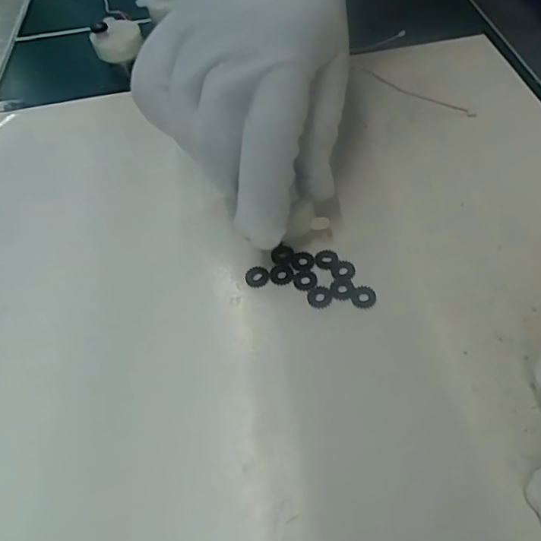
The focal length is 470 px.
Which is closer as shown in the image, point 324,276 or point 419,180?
point 324,276

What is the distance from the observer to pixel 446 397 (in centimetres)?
17.2

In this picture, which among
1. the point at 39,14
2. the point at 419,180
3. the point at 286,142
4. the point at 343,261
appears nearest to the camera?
the point at 286,142

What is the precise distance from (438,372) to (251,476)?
0.265 ft

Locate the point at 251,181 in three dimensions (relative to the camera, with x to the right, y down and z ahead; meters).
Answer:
(-0.007, -0.037, 0.199)

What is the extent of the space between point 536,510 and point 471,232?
12.0 centimetres

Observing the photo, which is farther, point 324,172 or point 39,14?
point 39,14

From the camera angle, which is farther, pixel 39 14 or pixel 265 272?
pixel 39 14

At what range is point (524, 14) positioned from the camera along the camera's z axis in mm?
1599

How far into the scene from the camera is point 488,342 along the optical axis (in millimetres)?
185

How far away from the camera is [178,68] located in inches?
8.15

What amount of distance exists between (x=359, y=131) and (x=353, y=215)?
6.7 cm

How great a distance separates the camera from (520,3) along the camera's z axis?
1.61 meters

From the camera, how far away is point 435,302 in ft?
0.65

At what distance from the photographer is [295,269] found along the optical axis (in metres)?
0.22

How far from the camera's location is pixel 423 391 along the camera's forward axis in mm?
175

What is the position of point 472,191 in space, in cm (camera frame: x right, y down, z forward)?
(10.4, -4.0, 23.3)

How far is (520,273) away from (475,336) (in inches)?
1.54

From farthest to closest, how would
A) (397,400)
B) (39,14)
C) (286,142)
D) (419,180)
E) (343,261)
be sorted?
(39,14) → (419,180) → (343,261) → (286,142) → (397,400)

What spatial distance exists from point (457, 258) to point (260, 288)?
9.1 centimetres

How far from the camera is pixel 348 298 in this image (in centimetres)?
20.4

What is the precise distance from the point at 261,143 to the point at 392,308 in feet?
0.29

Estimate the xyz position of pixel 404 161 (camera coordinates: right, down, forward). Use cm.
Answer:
(7.6, -6.0, 25.7)
